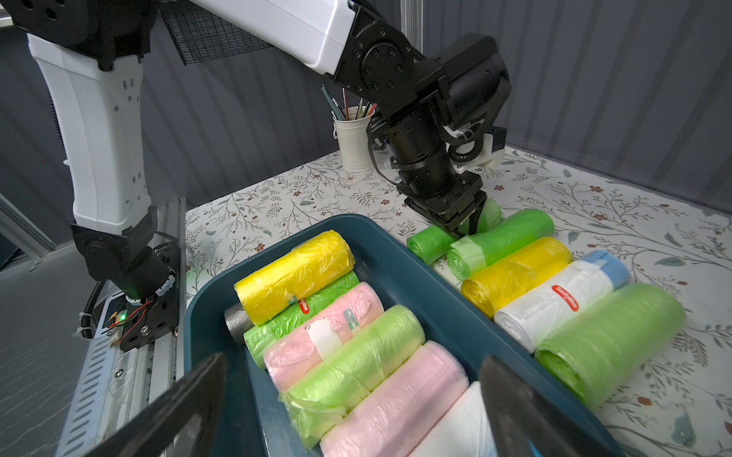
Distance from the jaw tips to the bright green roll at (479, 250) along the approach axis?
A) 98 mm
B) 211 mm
B) 211 mm
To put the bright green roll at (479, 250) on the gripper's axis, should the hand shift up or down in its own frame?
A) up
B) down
B) down
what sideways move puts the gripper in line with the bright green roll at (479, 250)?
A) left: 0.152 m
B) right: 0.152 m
B) right: 0.152 m
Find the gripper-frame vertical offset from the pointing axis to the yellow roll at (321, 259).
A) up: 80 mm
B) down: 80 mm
B) down: 80 mm
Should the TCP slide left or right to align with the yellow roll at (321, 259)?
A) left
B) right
A) left
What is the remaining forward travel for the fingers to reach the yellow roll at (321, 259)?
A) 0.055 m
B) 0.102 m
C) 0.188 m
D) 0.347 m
C) 0.188 m
